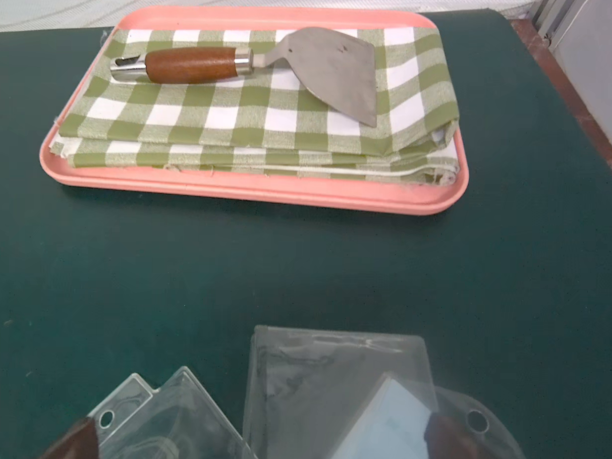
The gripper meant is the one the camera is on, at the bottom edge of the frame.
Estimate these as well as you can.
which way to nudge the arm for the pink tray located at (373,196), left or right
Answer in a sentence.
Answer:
Relative to the end effector, the pink tray located at (373,196) falls on the right.
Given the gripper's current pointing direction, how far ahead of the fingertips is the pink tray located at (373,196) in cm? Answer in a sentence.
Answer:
Along the gripper's pointing direction, the pink tray located at (373,196) lies ahead of the fingertips by 15.9 centimeters.
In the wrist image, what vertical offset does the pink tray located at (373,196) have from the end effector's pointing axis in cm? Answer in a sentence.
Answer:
In the eye-in-hand camera, the up/down gap between the gripper's aim and the pink tray located at (373,196) is 1.3 centimeters up.
